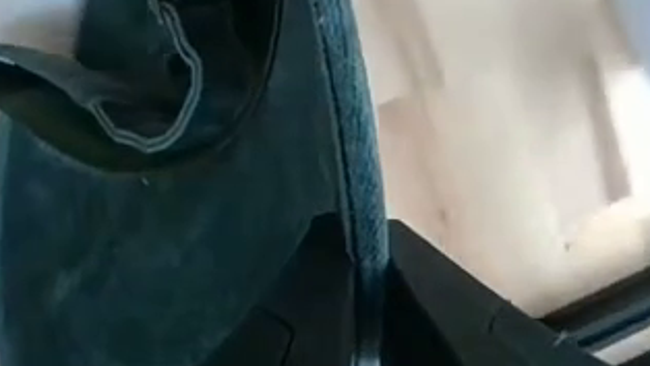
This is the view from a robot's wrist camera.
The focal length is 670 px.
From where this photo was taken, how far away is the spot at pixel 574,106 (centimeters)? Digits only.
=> 33.6
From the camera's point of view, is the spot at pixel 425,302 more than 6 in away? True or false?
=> False.
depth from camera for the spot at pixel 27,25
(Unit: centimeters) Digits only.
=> 27.5
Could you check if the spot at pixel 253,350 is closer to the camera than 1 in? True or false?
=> False.
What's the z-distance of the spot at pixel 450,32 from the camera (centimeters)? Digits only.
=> 31.0
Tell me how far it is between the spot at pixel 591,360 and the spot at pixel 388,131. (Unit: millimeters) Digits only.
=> 261
